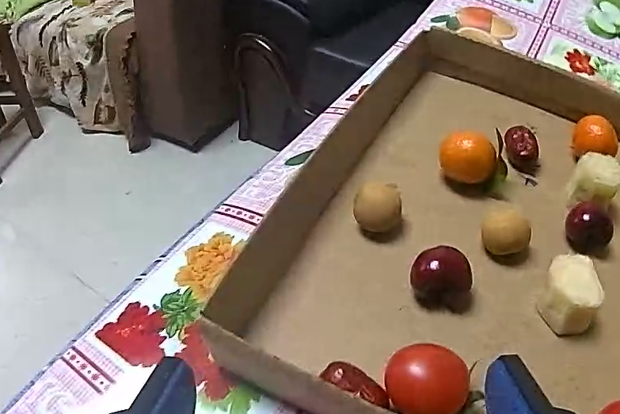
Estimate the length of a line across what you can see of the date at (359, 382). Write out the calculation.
Actual size ≈ 2.7 cm
Endpoints: (326, 367), (387, 396)
Size in pixels = sqrt((387 - 326)^2 + (396 - 367)^2) = 68 px
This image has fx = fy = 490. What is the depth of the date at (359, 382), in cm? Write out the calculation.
Depth = focal length * actual size / size in pixels = 490 * 2.7 / 68 = 19.5 cm
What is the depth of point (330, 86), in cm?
124.2
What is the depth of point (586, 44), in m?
0.43
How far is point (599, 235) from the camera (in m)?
0.25
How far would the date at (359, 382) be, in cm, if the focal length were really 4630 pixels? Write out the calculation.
Depth = focal length * actual size / size in pixels = 4630 * 2.7 / 68 = 183.8 cm
